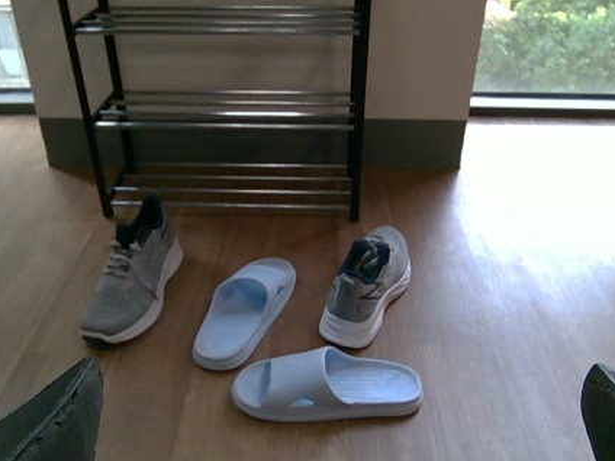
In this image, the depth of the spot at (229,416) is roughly 0.737 metres.
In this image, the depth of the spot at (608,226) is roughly 1.146 metres.
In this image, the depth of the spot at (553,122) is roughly 1.621 metres.
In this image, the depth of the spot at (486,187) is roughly 1.281 metres.
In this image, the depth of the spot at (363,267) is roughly 0.864 metres.
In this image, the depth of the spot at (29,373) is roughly 0.791 metres.
